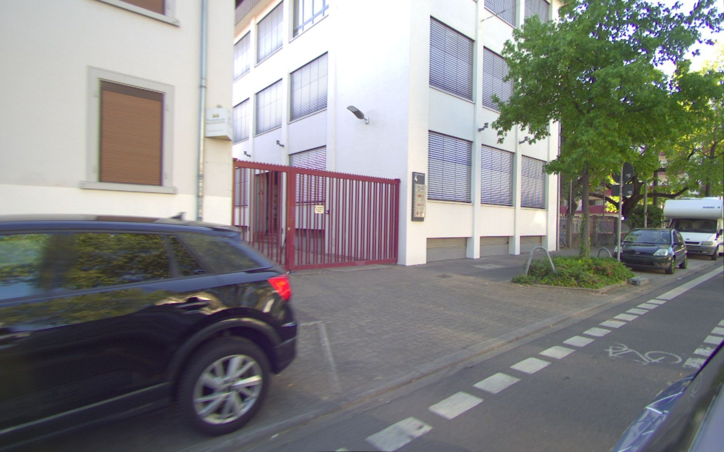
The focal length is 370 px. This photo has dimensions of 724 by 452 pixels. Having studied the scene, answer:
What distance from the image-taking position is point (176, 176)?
7.52 m

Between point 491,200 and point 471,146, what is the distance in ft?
7.79

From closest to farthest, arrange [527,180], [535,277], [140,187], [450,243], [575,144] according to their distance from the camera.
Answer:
[140,187] < [535,277] < [575,144] < [450,243] < [527,180]

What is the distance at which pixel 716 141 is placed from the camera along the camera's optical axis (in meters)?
24.6

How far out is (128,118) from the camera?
274 inches

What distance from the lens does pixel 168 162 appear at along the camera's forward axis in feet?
24.3

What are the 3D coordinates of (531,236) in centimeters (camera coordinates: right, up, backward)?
(818, -69, -1758)

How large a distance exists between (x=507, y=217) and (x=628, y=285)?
6.81 metres

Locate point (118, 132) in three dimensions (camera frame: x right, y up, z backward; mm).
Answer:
(-4370, 1565, -6850)

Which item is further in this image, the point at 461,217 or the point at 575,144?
the point at 461,217

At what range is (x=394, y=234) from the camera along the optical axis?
40.1 feet

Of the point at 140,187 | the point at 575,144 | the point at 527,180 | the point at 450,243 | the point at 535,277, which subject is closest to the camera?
the point at 140,187

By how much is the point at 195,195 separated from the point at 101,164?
167cm

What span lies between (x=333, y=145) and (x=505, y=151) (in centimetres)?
723

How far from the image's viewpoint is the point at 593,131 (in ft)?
30.7

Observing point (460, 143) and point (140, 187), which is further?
point (460, 143)

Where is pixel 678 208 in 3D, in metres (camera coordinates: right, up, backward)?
(15.97, 0.65, -18.62)

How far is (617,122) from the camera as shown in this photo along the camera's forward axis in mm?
10322

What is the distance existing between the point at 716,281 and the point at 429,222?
304 inches

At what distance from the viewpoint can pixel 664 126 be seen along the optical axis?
996 cm

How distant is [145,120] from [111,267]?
5.18 meters

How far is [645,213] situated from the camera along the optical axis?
28.1 m

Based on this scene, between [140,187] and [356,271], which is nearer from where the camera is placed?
[140,187]
